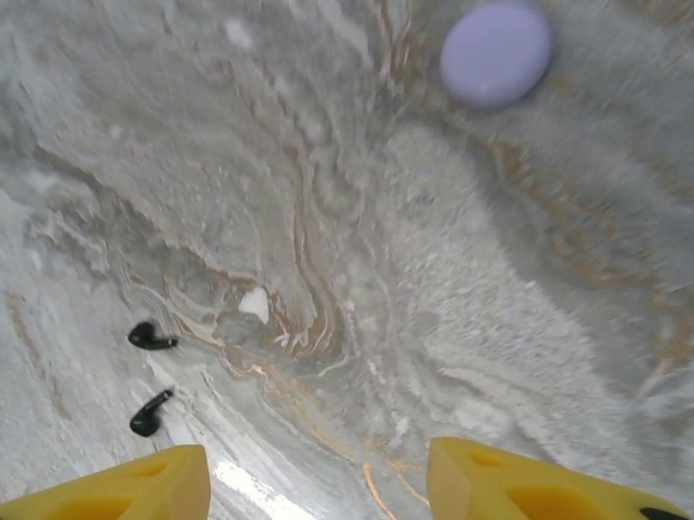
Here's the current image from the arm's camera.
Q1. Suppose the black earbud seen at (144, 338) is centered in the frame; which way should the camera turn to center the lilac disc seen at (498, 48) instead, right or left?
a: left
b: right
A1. b

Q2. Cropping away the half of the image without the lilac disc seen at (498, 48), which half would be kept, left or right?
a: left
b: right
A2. b

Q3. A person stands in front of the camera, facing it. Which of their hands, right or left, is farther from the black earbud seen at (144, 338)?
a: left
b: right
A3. a

